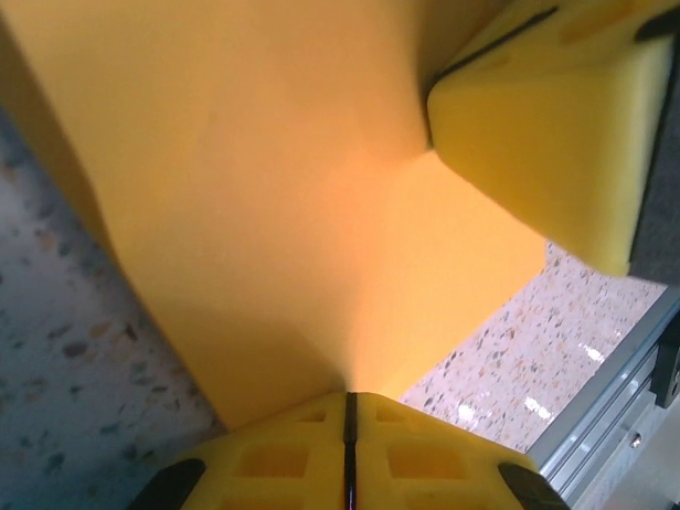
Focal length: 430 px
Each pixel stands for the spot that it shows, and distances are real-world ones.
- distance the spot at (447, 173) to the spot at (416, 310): 31 millimeters
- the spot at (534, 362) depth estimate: 147 millimeters
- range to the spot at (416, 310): 96 millimeters
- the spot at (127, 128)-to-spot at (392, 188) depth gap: 29 millimeters
